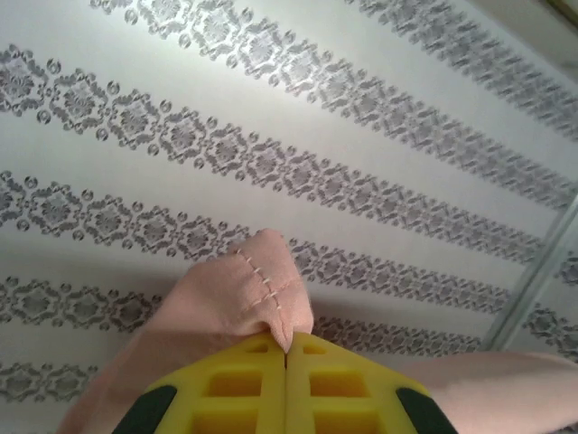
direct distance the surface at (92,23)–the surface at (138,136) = 12.5cm
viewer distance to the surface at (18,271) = 44.3cm
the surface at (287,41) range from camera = 45.3cm
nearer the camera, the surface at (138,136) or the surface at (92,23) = the surface at (92,23)
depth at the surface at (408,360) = 79.0cm
